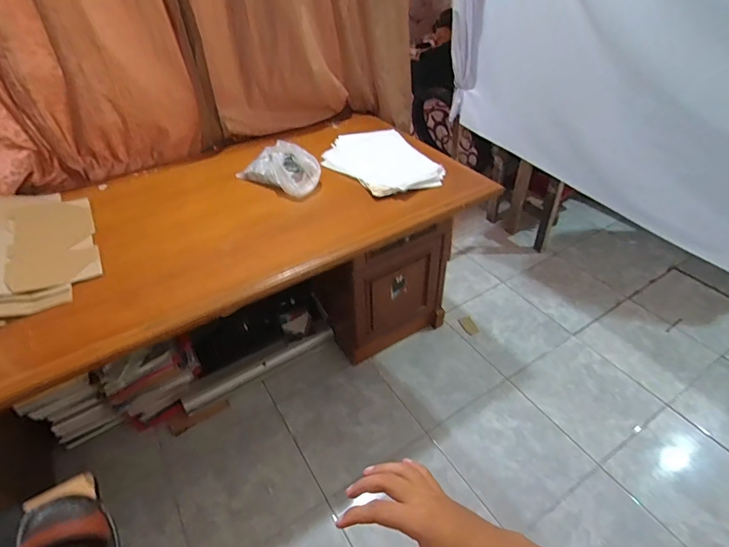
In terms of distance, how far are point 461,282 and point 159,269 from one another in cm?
138.9

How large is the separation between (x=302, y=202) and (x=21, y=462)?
107.4 cm

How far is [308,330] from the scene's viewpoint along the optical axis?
1.72 meters

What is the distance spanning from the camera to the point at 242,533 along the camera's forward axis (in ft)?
4.13

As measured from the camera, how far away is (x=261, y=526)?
126.6 cm

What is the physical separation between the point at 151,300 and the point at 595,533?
141.4cm

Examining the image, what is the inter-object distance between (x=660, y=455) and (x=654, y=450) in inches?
0.85

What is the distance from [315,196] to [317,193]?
18 mm

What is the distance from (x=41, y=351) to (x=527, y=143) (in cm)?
161.7

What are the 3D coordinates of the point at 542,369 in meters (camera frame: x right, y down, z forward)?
(0.722, 0.390, 1.683)

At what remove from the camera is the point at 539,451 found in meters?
1.42

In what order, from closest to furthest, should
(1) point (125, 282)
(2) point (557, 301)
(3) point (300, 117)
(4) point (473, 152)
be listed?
(1) point (125, 282), (3) point (300, 117), (2) point (557, 301), (4) point (473, 152)

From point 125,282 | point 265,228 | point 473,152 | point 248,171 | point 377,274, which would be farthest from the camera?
point 473,152

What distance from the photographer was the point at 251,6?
51.88 inches

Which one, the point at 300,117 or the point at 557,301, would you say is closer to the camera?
the point at 300,117

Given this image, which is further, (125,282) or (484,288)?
(484,288)

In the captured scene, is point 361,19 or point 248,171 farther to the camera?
point 361,19

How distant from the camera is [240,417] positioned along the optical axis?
1.57 metres

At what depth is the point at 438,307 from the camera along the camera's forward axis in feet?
5.73

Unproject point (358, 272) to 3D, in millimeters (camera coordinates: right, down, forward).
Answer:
(-19, -4, 1383)

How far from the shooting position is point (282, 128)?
1643mm

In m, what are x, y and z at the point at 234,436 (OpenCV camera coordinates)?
(-0.480, 0.602, 1.544)

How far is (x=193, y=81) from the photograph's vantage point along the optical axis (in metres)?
1.34
